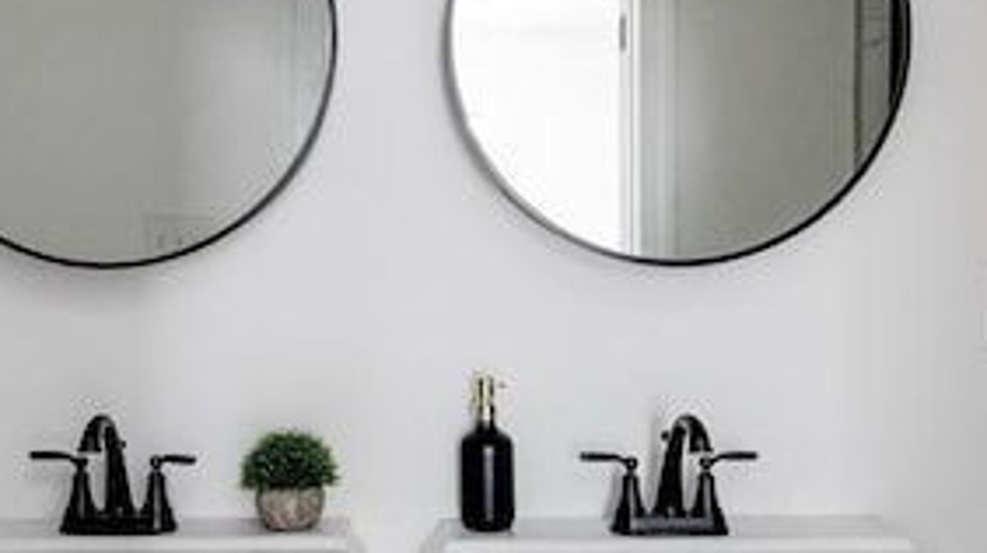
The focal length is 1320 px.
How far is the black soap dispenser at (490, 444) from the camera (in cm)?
163.6
